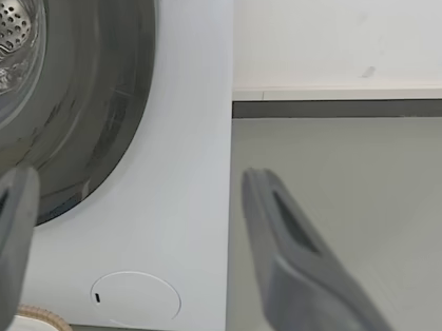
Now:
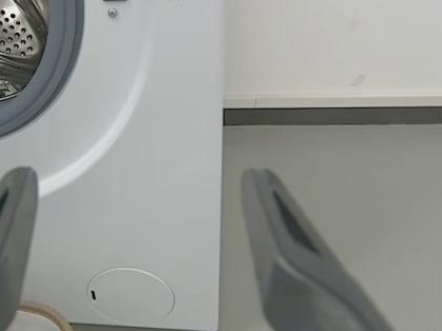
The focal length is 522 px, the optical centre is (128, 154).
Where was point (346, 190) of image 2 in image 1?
[356, 186]
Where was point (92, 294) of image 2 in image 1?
[96, 297]
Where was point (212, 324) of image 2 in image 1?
[219, 326]
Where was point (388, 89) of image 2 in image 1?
[400, 81]
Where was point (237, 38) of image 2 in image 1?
[245, 29]
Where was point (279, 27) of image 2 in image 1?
[287, 18]
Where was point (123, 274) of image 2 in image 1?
[128, 277]
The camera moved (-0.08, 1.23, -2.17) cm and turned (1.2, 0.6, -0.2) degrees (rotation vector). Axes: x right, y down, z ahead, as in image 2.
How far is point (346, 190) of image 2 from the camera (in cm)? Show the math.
Match in image 1: (356, 186)
Lens distortion: small
With the camera's turn undone = (356, 186) rotated by (-1.2, -0.6, 0.2) degrees = (350, 198)
Disparity in y = 198 - 190 = 8 px, too small to triangulate
Estimated depth ≈ 96.7 cm
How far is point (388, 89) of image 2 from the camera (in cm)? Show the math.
Match in image 1: (400, 81)
Lens distortion: small
With the camera's turn undone = (400, 81) rotated by (-1.2, -0.6, 0.2) degrees = (393, 93)
Disparity in x = 393 - 388 = 5 px, too small to triangulate
Estimated depth ≈ 109.8 cm
